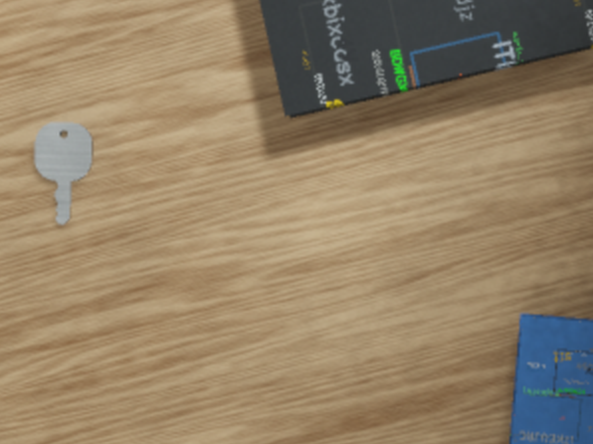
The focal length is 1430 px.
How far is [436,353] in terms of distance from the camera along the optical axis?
672 millimetres

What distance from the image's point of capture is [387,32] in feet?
2.12

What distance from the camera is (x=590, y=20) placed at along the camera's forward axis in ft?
2.09

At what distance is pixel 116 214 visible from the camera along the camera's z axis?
684mm
